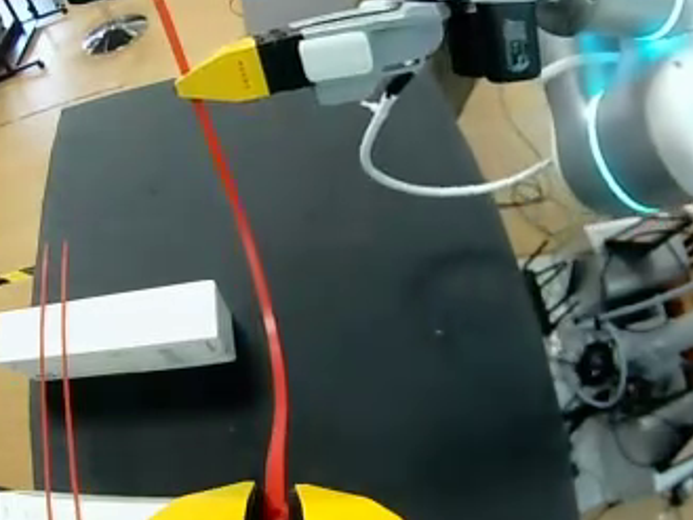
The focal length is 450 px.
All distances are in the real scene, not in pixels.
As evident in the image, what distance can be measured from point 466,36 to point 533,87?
6.757 ft

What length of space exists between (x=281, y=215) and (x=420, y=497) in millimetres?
408

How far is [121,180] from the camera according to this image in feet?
2.051

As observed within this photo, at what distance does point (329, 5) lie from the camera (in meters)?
1.614

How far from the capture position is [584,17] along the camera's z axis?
7.78 inches

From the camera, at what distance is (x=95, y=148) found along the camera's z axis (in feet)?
2.138

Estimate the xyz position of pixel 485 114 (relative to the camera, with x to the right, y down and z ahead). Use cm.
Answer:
(61.6, -63.2, 181.2)

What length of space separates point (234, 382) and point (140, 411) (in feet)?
0.413

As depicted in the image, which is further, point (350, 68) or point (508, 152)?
point (508, 152)

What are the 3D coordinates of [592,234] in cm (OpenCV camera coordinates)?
(72.0, -8.5, 115.8)

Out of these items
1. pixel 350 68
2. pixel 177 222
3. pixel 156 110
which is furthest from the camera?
pixel 156 110

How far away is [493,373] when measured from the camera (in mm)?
532

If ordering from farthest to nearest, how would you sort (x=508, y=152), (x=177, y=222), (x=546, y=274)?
(x=508, y=152), (x=546, y=274), (x=177, y=222)

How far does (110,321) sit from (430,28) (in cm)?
40.0

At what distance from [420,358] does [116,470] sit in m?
0.398

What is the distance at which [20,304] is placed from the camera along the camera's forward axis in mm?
1303

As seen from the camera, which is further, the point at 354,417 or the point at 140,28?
the point at 140,28

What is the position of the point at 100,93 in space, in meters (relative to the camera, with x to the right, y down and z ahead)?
(-1.138, -0.826, 1.790)

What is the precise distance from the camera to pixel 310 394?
0.506 meters

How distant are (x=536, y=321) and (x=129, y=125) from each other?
27.87 inches

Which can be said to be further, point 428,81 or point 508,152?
point 508,152

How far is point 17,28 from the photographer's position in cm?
198.8

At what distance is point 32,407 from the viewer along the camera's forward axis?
45.9 centimetres
